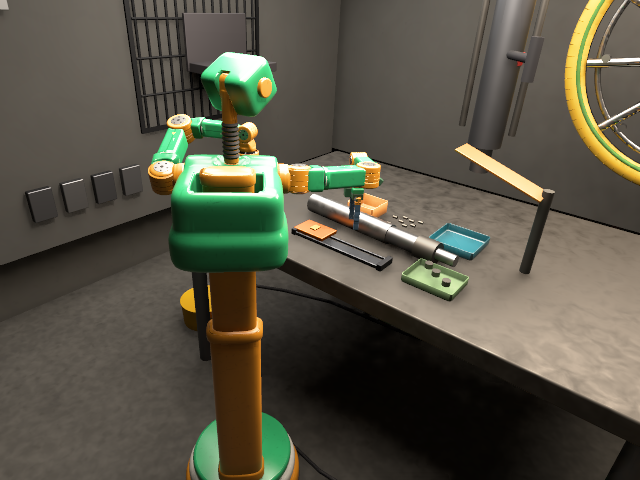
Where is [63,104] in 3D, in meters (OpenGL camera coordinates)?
(-1.227, 0.648, -2.185)

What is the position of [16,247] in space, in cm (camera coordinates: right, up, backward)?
(-148.2, -3.7, -223.2)

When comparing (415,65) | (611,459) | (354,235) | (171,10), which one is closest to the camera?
(354,235)

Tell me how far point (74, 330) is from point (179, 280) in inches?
26.62

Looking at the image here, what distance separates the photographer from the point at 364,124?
152.16 inches

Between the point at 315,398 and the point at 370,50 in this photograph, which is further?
the point at 370,50

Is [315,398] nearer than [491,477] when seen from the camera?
No

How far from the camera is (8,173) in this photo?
209.8cm

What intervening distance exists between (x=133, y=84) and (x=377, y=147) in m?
2.06

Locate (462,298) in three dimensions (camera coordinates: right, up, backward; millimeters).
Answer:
(449, -184, -1441)

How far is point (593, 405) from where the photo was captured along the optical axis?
1.09m

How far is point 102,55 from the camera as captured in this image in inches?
88.67

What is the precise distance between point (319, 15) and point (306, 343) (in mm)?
2387

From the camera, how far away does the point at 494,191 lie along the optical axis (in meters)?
3.37

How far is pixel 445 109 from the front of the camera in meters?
3.38

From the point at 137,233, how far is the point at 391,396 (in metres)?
1.93

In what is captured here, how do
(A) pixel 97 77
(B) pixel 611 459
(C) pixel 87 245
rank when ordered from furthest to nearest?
(C) pixel 87 245
(A) pixel 97 77
(B) pixel 611 459

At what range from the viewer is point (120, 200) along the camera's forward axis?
2589 millimetres

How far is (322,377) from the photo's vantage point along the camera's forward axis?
226.8cm

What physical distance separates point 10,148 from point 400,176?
73.16 inches

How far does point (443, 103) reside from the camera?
337.6 centimetres

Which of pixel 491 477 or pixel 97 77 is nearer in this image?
pixel 491 477

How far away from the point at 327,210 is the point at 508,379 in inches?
36.74
